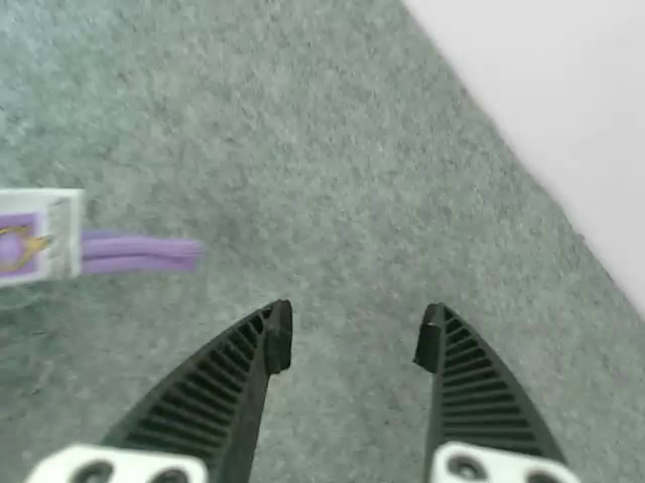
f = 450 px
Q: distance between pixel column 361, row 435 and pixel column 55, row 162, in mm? 275 millimeters or so.
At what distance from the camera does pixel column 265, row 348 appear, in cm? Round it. Around 11 centimeters.
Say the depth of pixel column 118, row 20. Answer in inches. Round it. About 12 inches.
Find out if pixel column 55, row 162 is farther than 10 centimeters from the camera Yes
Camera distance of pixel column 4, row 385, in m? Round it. It's about 0.26 meters away.
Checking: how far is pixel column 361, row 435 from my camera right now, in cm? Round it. Somewhere near 33 centimeters.
